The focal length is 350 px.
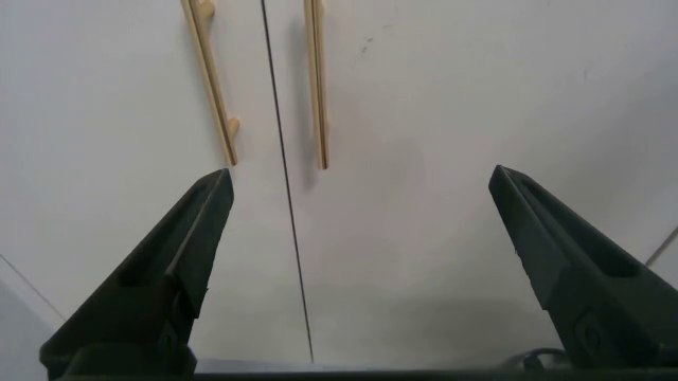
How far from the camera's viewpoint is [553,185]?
1.083ft

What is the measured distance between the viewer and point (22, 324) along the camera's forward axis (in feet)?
1.752

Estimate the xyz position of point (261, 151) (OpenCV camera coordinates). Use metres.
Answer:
(-0.072, -0.038, 0.314)

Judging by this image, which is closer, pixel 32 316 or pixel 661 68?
pixel 661 68

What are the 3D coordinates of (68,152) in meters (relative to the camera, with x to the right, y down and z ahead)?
(-0.255, -0.038, 0.317)

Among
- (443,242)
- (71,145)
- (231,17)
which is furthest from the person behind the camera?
(443,242)

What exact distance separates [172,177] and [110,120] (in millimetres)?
72

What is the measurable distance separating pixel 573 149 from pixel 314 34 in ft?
0.814

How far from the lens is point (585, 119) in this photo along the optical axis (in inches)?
11.11

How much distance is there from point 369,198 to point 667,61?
256 millimetres

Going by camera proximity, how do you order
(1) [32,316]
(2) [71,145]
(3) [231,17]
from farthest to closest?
(1) [32,316] > (2) [71,145] > (3) [231,17]

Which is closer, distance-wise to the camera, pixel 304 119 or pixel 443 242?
pixel 304 119

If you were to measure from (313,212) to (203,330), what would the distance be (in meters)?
0.337

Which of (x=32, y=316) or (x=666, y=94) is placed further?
(x=32, y=316)

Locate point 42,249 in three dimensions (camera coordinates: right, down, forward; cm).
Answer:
(-36.7, 6.9, 41.5)

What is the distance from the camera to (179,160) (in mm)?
322

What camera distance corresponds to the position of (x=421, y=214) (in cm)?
36.2

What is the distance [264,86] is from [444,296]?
0.362m

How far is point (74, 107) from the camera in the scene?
28.5cm

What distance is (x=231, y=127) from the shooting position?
0.289 metres

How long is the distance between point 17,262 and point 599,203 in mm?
690

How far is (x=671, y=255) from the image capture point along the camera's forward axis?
0.398m

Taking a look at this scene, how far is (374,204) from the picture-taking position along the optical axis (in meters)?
0.354
